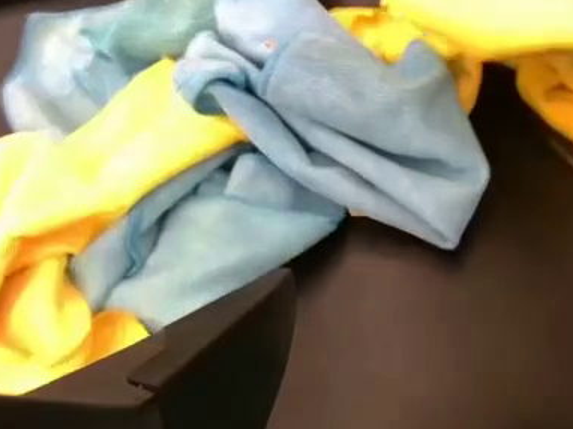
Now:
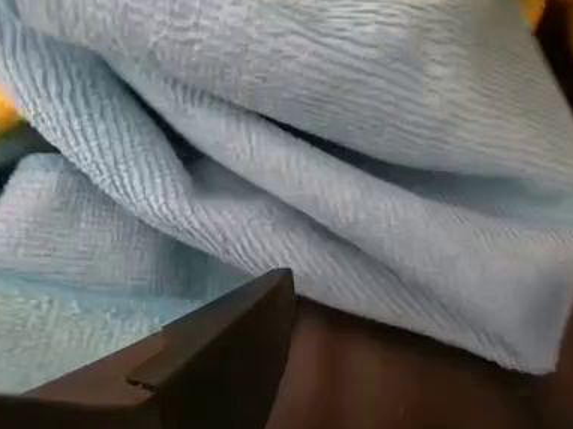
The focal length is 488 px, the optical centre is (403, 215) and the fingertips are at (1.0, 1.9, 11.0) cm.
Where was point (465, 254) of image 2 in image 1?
[421, 192]
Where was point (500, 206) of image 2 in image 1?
[435, 171]
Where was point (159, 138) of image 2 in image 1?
[297, 143]
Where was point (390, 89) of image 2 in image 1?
[389, 122]
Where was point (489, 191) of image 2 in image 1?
[430, 165]
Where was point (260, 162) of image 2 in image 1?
[338, 151]
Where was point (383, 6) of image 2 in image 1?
[389, 90]
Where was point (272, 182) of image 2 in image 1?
[343, 160]
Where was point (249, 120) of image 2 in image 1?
[336, 134]
